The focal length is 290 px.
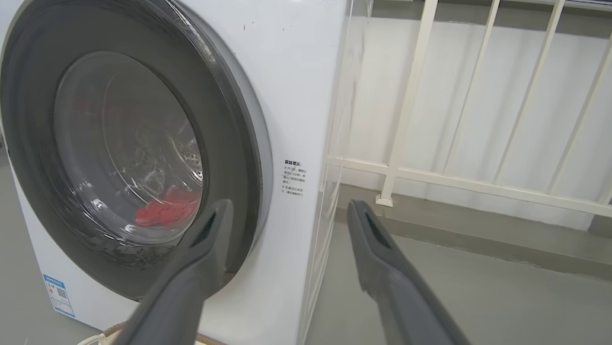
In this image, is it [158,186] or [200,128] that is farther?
[158,186]

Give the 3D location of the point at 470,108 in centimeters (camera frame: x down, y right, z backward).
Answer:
(-26.3, 67.4, -125.6)

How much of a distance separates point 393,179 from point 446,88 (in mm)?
431

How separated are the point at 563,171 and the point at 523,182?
13.7 centimetres

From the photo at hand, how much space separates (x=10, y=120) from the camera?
42.2 centimetres

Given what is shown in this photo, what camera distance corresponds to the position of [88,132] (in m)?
0.49

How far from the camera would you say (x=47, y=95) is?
0.42 m

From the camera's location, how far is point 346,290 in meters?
0.90

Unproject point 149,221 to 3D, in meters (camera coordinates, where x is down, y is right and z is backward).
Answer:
(0.091, -0.291, -0.508)

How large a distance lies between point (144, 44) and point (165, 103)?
10.5cm

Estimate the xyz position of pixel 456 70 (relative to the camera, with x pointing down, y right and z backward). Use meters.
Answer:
(-0.412, 0.611, -1.242)

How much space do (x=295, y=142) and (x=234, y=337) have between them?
0.38 meters

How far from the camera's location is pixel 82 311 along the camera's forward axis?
23.49 inches

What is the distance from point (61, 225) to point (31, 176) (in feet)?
0.33

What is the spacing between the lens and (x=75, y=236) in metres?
0.47

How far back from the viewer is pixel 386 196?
4.464 ft

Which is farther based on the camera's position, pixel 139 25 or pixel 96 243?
pixel 96 243

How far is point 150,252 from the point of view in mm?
465

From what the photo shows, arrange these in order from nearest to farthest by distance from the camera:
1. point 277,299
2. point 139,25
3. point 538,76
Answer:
1. point 139,25
2. point 277,299
3. point 538,76

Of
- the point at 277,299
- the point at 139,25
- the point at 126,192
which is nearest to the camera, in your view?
the point at 139,25

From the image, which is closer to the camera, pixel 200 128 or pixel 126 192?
pixel 200 128

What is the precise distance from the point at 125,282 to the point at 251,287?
222 mm

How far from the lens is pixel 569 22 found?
1.08 meters
